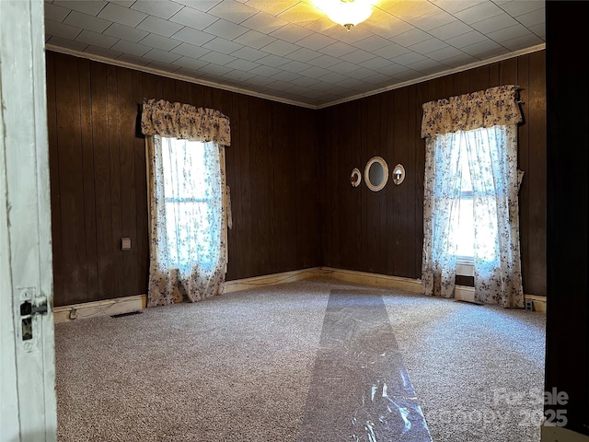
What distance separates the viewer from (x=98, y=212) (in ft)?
13.3

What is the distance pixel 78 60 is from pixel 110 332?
107 inches

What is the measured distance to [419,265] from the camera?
4.95 meters

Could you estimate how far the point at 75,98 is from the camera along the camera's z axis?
390 cm

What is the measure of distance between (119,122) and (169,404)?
10.4 feet

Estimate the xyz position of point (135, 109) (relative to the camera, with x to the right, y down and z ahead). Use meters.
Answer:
(-1.78, -1.25, 4.33)

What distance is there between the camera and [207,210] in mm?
4805

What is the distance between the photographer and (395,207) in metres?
5.22

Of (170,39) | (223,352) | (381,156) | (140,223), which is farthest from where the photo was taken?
(381,156)

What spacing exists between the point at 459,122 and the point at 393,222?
151 centimetres

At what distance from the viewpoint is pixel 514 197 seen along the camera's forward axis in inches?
161

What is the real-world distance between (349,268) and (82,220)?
3.64 m

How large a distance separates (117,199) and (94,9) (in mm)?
1854

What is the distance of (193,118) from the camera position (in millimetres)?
4684

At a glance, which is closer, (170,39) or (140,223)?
(170,39)

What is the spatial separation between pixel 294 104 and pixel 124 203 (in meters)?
2.98

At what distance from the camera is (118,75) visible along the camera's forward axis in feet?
13.8

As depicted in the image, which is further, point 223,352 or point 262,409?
point 223,352

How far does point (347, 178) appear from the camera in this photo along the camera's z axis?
19.2 feet

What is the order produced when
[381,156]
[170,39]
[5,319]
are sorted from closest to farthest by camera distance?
[5,319]
[170,39]
[381,156]

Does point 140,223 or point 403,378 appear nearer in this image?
point 403,378

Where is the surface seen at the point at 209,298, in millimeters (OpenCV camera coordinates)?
(-1046, 955, 4746)

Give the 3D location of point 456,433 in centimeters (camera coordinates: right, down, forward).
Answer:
(77, 101, 184)
